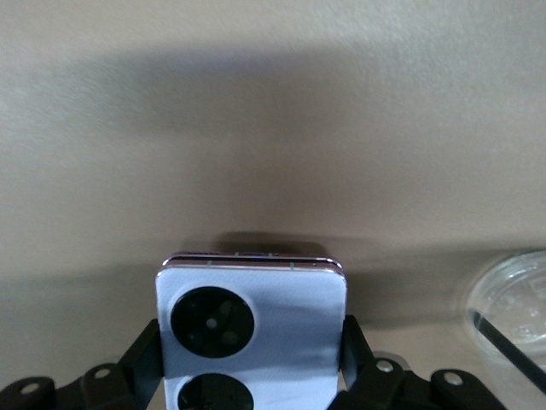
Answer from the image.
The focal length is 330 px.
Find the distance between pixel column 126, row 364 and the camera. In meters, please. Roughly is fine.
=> 0.11
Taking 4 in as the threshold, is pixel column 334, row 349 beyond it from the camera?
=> Yep
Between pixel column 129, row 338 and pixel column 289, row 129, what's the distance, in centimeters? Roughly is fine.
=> 13
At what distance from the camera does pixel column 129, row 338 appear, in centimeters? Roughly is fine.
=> 17
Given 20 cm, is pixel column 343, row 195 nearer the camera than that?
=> Yep
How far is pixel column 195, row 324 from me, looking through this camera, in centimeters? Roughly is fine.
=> 13
